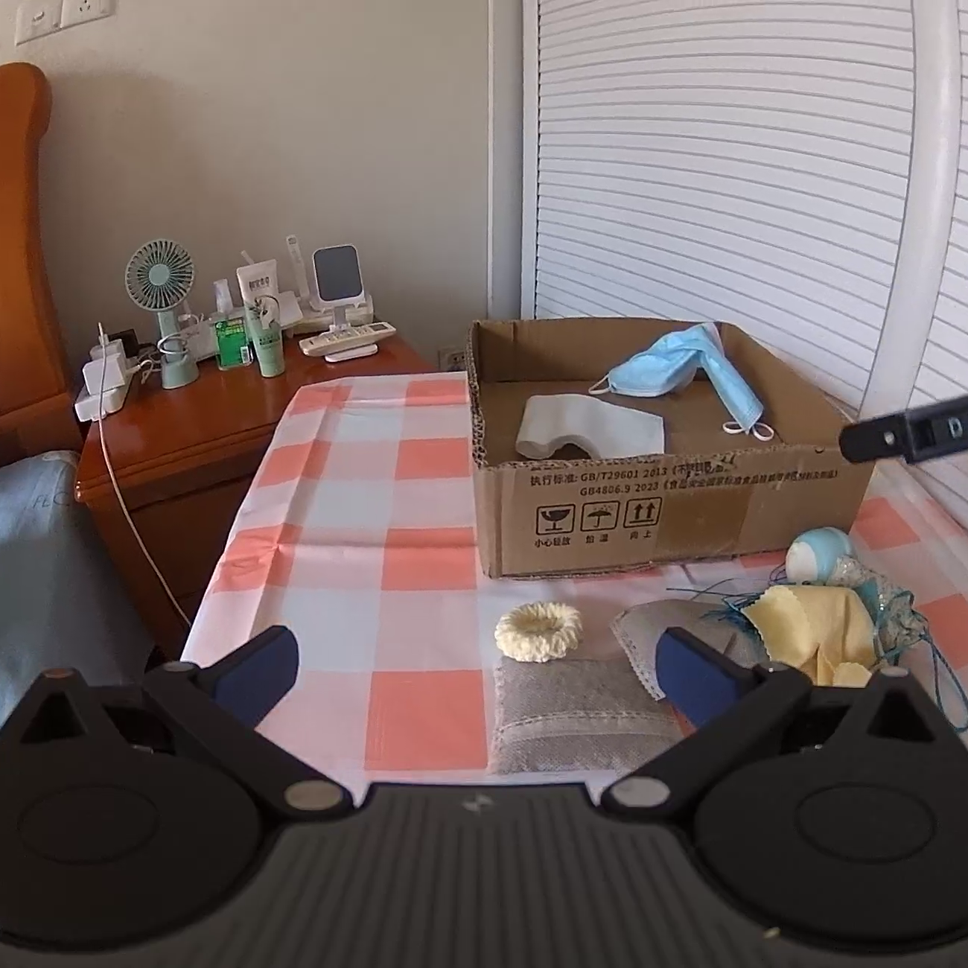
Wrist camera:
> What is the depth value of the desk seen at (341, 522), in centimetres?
36.1 centimetres
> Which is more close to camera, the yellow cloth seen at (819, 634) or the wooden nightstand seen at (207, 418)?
the yellow cloth
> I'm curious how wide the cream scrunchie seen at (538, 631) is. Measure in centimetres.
4.3 centimetres
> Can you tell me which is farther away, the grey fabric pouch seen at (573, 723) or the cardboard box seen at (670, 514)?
the cardboard box
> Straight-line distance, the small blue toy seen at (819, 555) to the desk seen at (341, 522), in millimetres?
298 millimetres
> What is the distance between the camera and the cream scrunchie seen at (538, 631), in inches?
10.8 inches
